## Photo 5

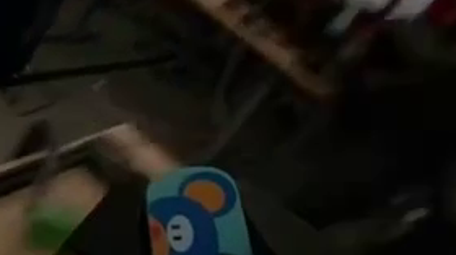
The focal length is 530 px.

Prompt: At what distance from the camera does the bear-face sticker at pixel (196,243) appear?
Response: 0.3 ft

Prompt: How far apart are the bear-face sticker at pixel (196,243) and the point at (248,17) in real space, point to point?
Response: 10.1 ft

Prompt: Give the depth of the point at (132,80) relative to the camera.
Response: 10.7 ft

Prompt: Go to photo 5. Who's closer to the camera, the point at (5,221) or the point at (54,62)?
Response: The point at (5,221)

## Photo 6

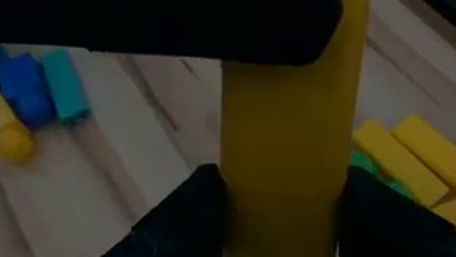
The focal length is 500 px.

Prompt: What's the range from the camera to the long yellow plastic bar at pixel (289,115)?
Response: 0.3 ft

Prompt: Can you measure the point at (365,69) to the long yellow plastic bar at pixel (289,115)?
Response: 1.1 ft

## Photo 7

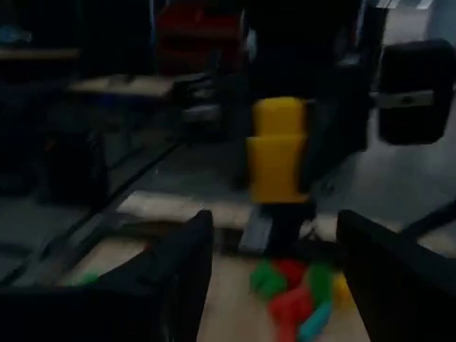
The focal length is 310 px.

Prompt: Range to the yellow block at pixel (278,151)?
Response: 0.5 ft

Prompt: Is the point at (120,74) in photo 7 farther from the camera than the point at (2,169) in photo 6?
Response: Yes

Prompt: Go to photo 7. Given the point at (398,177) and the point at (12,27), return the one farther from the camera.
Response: The point at (12,27)

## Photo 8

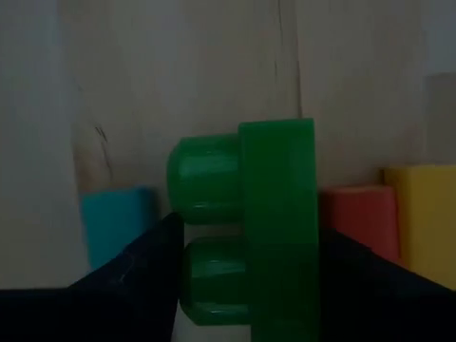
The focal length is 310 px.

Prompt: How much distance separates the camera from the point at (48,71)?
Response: 0.4 ft

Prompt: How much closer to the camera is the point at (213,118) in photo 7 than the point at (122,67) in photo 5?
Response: 10.2 ft

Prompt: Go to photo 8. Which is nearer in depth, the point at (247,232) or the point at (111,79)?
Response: The point at (247,232)

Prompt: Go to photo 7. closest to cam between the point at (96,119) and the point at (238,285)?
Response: The point at (238,285)

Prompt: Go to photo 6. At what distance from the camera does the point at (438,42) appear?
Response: 1.4 ft

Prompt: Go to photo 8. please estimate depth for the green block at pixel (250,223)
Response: 0.3 ft

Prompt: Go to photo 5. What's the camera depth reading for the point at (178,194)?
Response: 0.3 ft

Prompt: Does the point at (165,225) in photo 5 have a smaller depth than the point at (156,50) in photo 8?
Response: Yes

